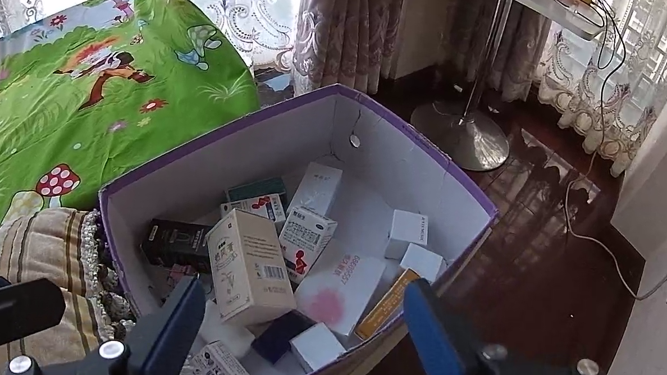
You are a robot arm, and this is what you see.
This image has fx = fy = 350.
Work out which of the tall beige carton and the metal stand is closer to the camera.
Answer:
That's the tall beige carton.
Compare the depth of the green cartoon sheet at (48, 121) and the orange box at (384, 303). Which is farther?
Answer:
That would be the green cartoon sheet.
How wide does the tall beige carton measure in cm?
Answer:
About 6.8 centimetres.
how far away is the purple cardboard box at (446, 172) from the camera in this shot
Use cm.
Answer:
Somewhere near 32.9 centimetres.
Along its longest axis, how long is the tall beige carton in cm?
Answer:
I'd guess 10.7 centimetres.
